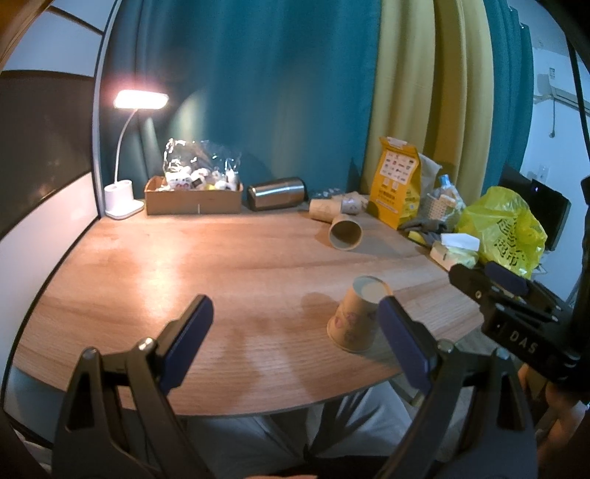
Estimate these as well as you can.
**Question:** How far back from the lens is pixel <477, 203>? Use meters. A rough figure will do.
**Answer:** 0.53 meters.

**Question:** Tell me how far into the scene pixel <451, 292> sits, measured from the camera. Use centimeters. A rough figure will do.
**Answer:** 39 centimeters.

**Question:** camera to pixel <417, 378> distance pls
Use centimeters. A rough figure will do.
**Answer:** 7 centimeters.

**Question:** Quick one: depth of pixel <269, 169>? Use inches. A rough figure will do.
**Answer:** 27 inches.

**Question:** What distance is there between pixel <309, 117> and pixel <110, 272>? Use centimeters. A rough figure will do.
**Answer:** 65 centimeters.

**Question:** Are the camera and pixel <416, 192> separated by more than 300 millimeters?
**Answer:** Yes.

